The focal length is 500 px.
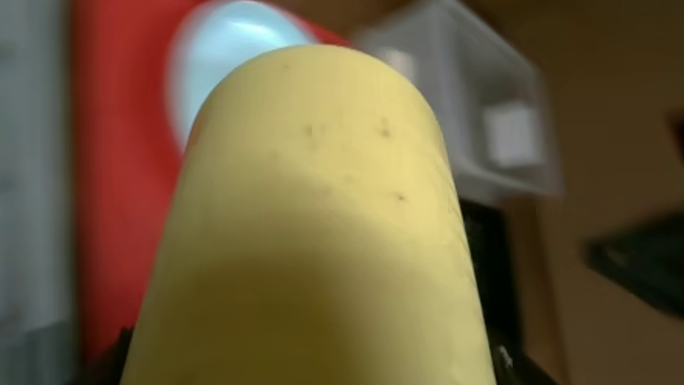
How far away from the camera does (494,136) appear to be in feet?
2.424

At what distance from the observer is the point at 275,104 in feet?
0.303

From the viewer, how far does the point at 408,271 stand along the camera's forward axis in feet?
0.243

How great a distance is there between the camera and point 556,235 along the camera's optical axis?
949mm

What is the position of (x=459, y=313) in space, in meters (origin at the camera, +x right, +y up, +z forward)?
(0.017, -0.018, 0.077)

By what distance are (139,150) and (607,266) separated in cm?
28.0

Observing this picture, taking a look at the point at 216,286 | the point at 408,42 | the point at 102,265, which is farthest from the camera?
the point at 408,42

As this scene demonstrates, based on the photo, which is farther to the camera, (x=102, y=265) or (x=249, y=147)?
(x=102, y=265)

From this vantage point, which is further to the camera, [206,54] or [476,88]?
[476,88]

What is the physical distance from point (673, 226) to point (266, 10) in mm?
311

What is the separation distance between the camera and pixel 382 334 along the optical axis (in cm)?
6.7

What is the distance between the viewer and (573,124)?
92.5 cm

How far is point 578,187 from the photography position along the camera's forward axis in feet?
3.032

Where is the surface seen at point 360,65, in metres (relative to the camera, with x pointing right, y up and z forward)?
(0.004, 0.025, 0.099)

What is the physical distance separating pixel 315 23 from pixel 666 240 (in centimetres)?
35.1

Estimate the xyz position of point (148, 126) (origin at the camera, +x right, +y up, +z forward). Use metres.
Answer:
(-0.124, 0.043, 0.314)

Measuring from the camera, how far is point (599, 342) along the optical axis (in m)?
0.905

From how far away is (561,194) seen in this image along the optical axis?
0.941m

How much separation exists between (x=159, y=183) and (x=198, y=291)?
0.261 m

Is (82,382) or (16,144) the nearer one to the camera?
(82,382)

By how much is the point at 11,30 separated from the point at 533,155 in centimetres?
63.1

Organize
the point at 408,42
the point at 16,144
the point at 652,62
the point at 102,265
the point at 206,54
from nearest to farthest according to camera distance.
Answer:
the point at 16,144, the point at 102,265, the point at 206,54, the point at 408,42, the point at 652,62
